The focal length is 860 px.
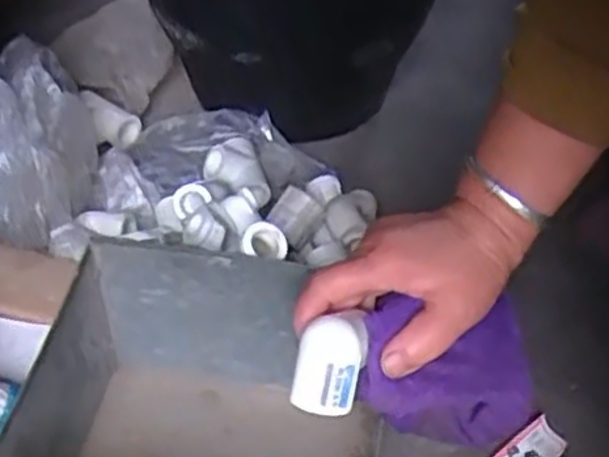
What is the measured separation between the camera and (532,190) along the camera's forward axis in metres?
0.44

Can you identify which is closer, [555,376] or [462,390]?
[462,390]

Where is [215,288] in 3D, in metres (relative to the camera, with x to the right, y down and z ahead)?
(-0.057, 0.039, 0.562)

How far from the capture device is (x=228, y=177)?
0.74 metres

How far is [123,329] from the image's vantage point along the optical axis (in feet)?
2.01

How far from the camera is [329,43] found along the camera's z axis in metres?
0.70

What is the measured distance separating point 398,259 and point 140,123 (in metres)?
0.44

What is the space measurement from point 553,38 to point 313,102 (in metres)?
0.36

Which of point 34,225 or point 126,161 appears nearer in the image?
point 34,225

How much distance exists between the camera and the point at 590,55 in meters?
0.42

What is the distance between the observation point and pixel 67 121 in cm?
67.0

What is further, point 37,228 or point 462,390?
point 37,228

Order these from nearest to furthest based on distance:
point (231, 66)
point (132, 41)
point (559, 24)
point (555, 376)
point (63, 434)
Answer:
1. point (559, 24)
2. point (63, 434)
3. point (555, 376)
4. point (231, 66)
5. point (132, 41)

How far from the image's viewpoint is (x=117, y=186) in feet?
2.38

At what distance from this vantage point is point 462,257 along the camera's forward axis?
43.7 cm

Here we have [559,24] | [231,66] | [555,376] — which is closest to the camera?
[559,24]

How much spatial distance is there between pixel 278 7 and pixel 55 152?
0.643 feet

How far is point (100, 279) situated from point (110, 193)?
16.8cm

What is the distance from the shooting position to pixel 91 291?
0.56 metres

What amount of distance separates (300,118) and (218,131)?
0.08m

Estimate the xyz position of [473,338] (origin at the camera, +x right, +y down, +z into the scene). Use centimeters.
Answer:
(8.8, 5.7, 44.1)

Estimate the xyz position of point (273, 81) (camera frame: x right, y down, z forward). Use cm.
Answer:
(-2.6, -12.4, 73.6)

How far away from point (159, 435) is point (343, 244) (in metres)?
0.19
